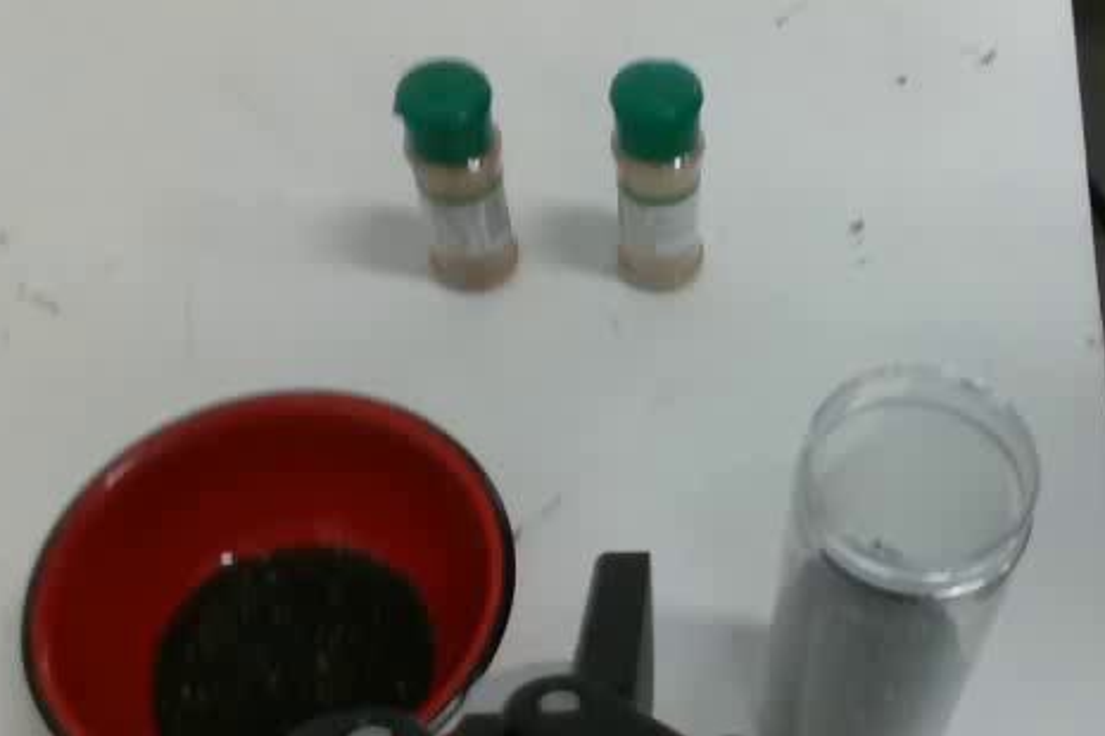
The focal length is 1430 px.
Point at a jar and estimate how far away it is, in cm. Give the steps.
Pixel: (443, 100)
Edge pixels: (416, 183), (500, 167)
Span in the image = sqrt((500 - 416)^2 + (183 - 167)^2) = 86 px
Actual span: about 3.3 cm
Depth = focal length * actual span / span in the image = 1430 * 3.3 / 86 = 54.9 cm
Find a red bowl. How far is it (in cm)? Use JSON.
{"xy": [307, 468], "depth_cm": 52.6}
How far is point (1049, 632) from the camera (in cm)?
53.8
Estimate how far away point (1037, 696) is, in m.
0.524
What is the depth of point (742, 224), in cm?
64.2
